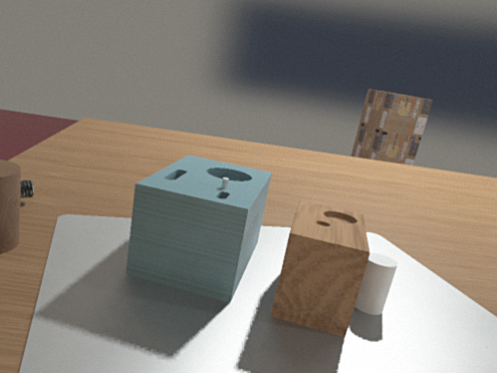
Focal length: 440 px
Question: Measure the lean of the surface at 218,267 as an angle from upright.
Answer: 0°.

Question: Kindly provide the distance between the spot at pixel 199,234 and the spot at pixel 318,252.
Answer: 9 centimeters.

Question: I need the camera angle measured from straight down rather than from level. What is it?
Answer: 75°.

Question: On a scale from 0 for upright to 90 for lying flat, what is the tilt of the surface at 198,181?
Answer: 90°.

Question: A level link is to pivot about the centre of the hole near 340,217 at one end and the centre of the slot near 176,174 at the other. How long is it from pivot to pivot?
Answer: 14 centimeters.

